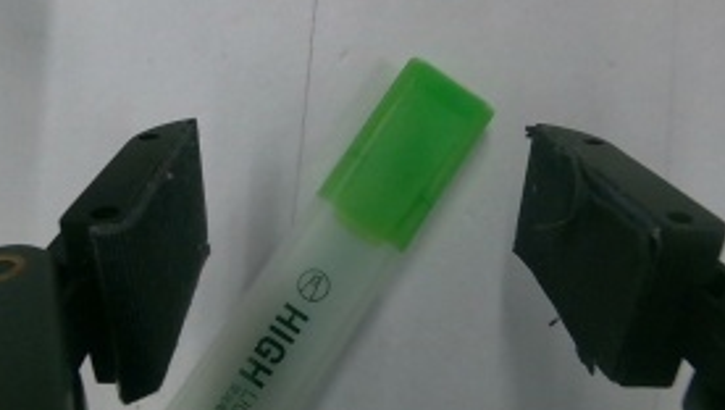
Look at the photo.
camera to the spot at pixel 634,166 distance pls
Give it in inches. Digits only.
3.8
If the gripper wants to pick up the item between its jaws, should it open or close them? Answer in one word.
Close
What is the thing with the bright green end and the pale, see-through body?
It is a highlighter pen with a green cap.
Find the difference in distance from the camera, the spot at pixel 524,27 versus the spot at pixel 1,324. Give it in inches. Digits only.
3.3
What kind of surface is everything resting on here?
It is a plain, whitish flat surface with a thin dark line running across it.
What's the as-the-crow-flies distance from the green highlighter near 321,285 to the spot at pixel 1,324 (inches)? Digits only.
2.8
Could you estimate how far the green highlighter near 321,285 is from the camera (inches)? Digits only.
4.9
